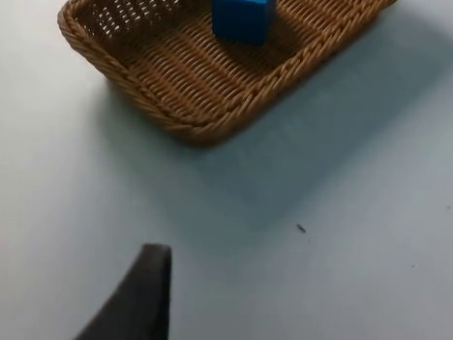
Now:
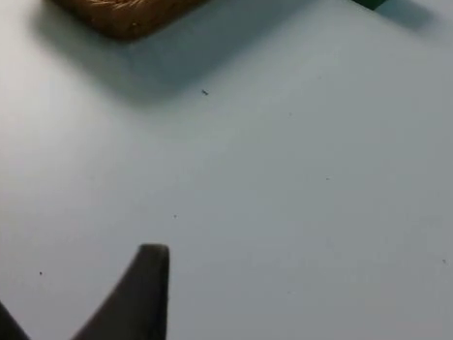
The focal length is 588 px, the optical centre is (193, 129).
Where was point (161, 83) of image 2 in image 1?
[248, 213]
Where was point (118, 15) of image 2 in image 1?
[197, 138]
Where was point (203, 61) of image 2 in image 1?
[299, 179]
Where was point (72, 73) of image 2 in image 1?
[141, 196]
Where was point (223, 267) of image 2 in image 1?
out of view
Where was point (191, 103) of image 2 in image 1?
[285, 244]
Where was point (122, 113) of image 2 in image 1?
[201, 260]
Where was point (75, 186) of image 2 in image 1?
out of view
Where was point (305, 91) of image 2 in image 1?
[432, 227]
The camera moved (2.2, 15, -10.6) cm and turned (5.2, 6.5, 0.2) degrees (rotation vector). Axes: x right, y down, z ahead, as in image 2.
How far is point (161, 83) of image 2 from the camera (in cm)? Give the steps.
In image 1: (248, 213)
Lens distortion: small
Corrected for the turn = (248, 213) rotated by (-5.2, -6.5, -0.2) degrees = (182, 268)
Parallax in y = 268 - 83 = 185 px
Pixels from centre = 268 - 129 = 139 px
Depth = (focal length · move down - pixels from centre · move ahead) / parallax = (588 · 15 - 139 · (-10.6)) / 185 = (8820 - (-1473.4)) / 185 = 10293.4 / 185 = 55.6 cm
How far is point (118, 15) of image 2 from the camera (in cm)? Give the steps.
In image 1: (197, 138)
Lens distortion: small
Corrected for the turn = (197, 138) rotated by (-5.2, -6.5, -0.2) degrees = (130, 192)
Parallax in y = 192 - 15 = 177 px
Pixels from centre = 192 - 129 = 63 px
Depth = (focal length · move down - pixels from centre · move ahead) / parallax = (588 · 15 - 63 · (-10.6)) / 177 = (8820 - (-667.8)) / 177 = 9487.8 / 177 = 53.6 cm
